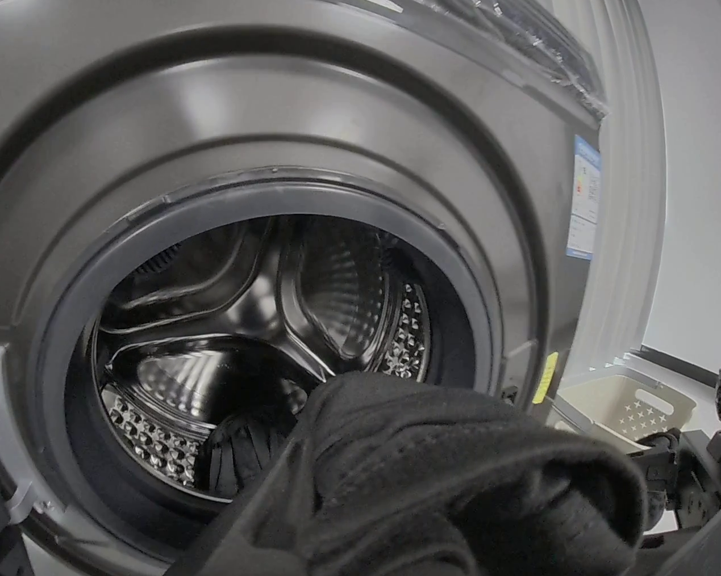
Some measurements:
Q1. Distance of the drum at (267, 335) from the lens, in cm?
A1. That's 43.7 centimetres.

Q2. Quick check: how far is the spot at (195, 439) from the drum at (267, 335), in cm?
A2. Estimated: 22.4 centimetres.

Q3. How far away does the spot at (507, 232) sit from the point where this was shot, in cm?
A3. That's 20.6 centimetres.

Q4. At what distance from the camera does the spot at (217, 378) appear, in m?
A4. The camera is 0.440 metres from the spot at (217, 378).

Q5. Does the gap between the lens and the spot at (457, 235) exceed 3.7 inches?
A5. Yep.

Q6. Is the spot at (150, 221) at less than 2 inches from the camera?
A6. Nope.

